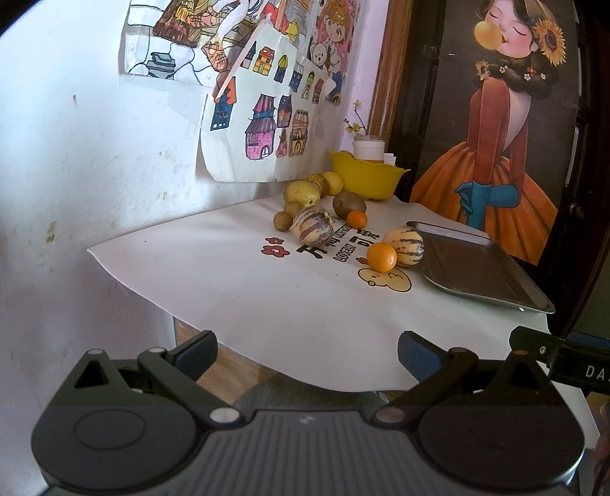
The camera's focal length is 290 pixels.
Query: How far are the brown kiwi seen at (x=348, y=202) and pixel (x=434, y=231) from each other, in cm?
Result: Around 20.2 cm, point to point.
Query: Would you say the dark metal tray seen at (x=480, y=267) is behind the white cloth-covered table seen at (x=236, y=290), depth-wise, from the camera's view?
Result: yes
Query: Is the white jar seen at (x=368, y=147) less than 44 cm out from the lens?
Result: no
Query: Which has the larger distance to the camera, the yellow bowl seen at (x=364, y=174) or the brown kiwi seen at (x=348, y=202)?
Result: Farther: the yellow bowl
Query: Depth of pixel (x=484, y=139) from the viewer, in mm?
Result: 797 mm, roughly.
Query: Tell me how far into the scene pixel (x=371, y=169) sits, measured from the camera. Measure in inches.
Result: Maybe 24.8 in.
